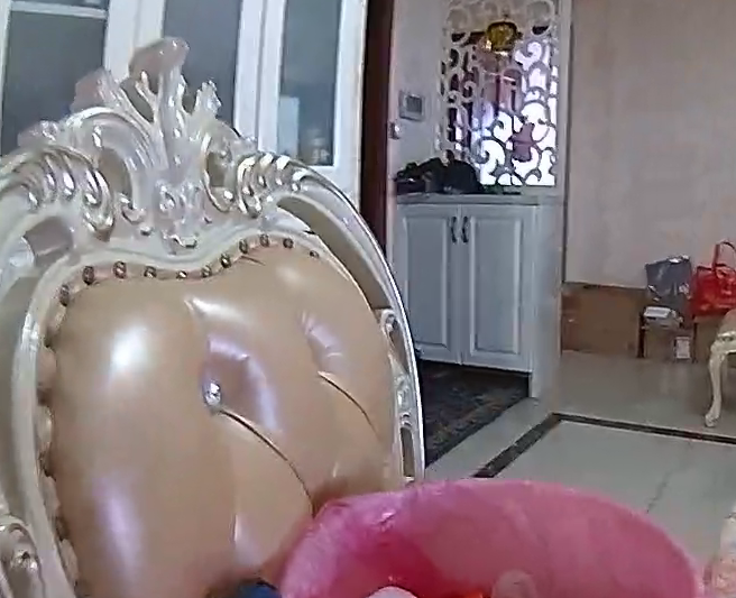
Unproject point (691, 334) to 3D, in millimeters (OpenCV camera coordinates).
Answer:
(1886, 189, 3742)

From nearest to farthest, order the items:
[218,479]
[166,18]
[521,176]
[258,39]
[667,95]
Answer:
1. [218,479]
2. [166,18]
3. [258,39]
4. [521,176]
5. [667,95]

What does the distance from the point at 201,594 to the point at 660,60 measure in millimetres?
4341

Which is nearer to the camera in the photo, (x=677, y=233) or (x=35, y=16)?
(x=35, y=16)

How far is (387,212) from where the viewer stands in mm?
3559

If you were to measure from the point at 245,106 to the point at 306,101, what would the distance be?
0.800ft

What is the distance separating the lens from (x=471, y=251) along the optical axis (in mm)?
3372

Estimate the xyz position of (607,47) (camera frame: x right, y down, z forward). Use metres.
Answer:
(1.444, -1.671, 4.100)

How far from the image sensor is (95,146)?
40.2cm

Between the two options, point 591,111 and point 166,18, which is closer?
point 166,18

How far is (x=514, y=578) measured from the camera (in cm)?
44.9

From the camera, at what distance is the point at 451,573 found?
17.97 inches

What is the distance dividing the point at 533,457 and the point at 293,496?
7.548 feet

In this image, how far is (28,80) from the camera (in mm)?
1157

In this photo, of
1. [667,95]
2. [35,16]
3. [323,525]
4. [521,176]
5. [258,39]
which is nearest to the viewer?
[323,525]

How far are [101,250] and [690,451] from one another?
2618 mm

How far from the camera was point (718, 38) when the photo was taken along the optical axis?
3.64m

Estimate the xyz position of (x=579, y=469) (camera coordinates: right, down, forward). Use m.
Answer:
(0.772, 0.631, 2.417)

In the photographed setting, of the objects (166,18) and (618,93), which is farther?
(618,93)

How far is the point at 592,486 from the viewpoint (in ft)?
7.40

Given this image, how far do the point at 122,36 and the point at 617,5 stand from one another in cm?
366.6

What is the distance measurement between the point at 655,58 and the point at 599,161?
0.77m

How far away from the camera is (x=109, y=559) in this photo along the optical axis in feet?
0.99
